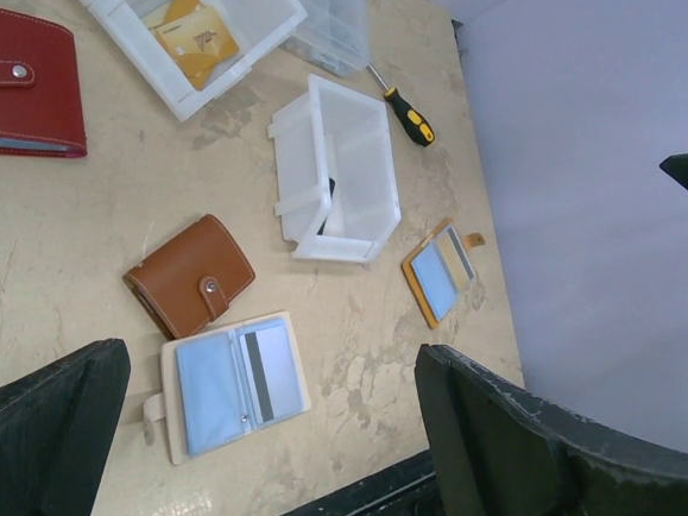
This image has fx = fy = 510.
Input: Depth estimate for point (487, 446), please. I need it in millimetres. Digits only.
Output: 98
Input: Estimate the distance between the camera and point (189, 182). I need it in millimetres. Digits only.
Output: 483
Input: Point (89, 226) closer than 200 millimeters to the lens? Return a boolean.
Output: false
Input: Give me the direct distance from point (225, 454) to point (522, 33). I need it in millimetres. Digits only.
Output: 854
Input: Give me the depth of point (588, 389). I need it in millimetres. Digits only.
Output: 839
